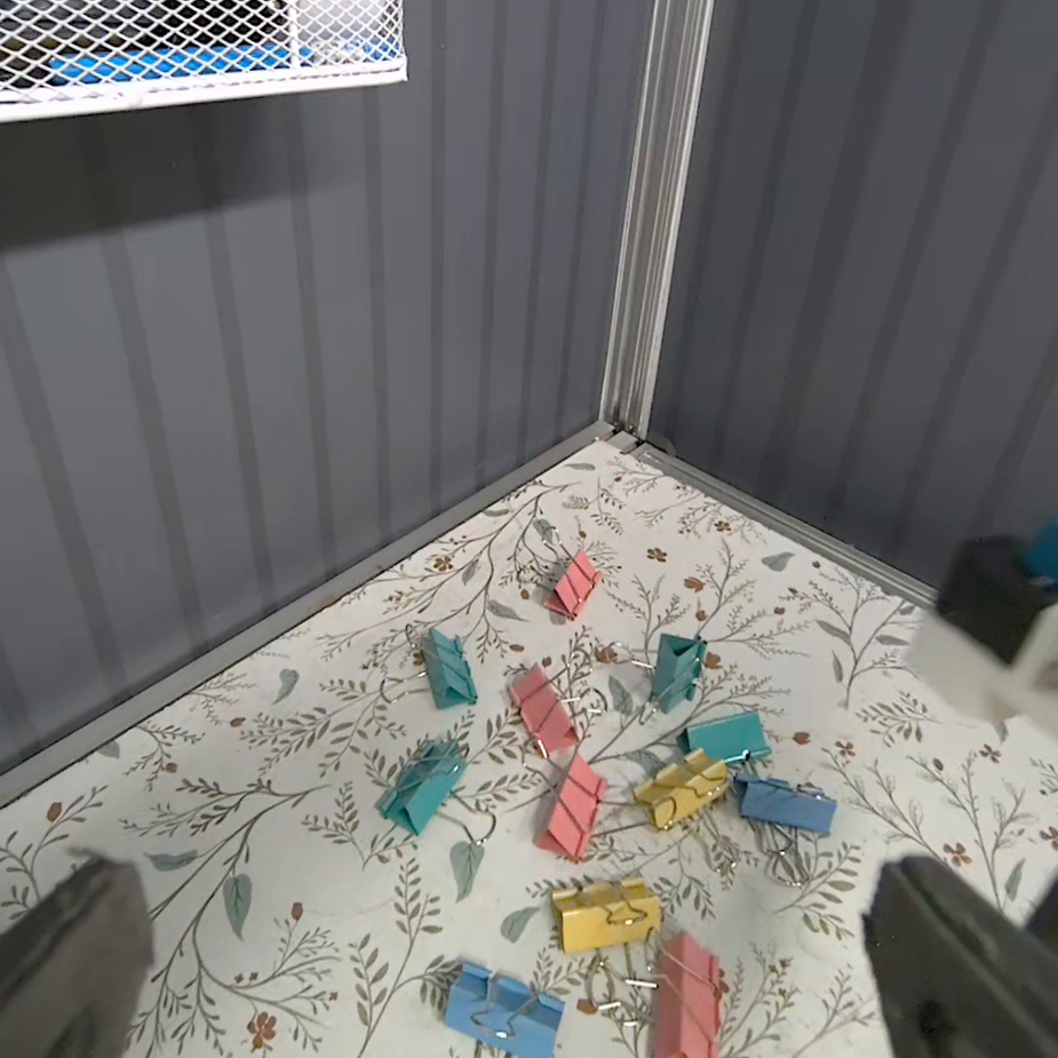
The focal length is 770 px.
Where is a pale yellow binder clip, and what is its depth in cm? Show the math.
Location: (609, 912)
Opposite edges: (559, 923), (659, 902)
Size in pixels = √((659 − 559)² + (923 − 902)²) = 102 px
Physical size ≈ 5.1 cm
Depth = focal length × physical size / size in pixels = 770 × 5.1 / 102 = 38.5 cm
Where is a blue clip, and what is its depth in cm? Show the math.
Location: (502, 1012)
Opposite edges: (448, 992), (556, 1034)
Size in pixels = √((556 − 448)² + (1034 − 992)²) = 116 px
Physical size ≈ 5.0 cm
Depth = focal length × physical size / size in pixels = 770 × 5.0 / 116 = 33.2 cm
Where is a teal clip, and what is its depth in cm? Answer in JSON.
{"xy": [419, 793], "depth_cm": 42.3}
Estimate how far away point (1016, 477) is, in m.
0.597
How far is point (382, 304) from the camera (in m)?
0.546
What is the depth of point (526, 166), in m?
0.598
